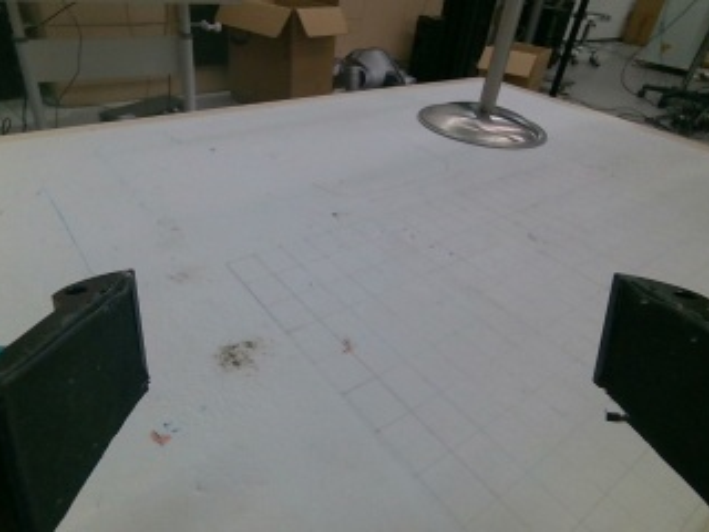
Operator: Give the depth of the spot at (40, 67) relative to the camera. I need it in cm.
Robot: It's 163 cm away.
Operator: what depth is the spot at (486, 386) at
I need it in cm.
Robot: 24 cm, roughly.
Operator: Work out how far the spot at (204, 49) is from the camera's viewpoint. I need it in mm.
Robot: About 2357 mm from the camera.
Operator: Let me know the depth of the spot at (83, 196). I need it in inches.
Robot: I'd estimate 13 in.
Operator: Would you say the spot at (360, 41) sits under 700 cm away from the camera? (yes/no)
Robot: Yes
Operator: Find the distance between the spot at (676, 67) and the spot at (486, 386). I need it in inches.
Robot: 173 in or so.
